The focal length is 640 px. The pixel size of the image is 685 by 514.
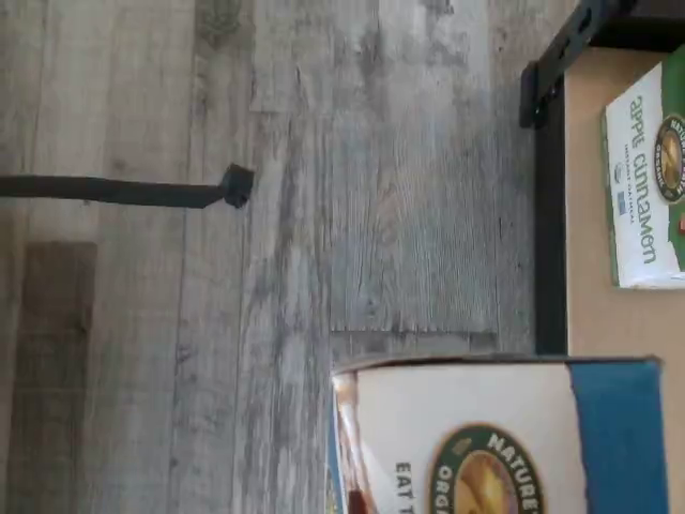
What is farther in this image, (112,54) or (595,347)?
(112,54)

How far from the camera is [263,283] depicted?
1.663ft

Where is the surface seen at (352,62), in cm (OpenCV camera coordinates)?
(0.1, -17.2, 54.0)

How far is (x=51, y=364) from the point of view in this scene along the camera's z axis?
19.42 inches

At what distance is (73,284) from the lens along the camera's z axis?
50.4 centimetres

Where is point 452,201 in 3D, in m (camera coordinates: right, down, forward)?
(0.082, -0.054, 0.524)

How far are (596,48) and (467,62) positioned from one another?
114 mm

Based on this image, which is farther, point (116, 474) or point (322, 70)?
point (322, 70)

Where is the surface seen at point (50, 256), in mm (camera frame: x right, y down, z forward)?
(-235, -10, 507)

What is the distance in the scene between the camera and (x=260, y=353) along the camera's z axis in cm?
49.8

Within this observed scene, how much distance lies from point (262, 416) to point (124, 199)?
20.3 cm

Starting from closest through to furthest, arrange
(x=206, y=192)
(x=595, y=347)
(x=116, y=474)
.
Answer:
(x=595, y=347)
(x=116, y=474)
(x=206, y=192)

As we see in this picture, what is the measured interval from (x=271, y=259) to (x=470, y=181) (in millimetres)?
174

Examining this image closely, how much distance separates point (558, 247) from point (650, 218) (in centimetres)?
8.1

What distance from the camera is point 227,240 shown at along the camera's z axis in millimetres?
512

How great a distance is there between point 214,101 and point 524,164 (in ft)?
0.853

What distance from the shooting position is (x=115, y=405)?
48.9 centimetres

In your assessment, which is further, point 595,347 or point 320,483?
point 320,483

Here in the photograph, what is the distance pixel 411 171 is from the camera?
1.726 ft

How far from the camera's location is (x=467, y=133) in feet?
1.751

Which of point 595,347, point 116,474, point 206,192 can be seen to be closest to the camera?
point 595,347

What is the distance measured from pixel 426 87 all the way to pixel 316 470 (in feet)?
1.048

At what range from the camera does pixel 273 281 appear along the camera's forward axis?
0.507 meters
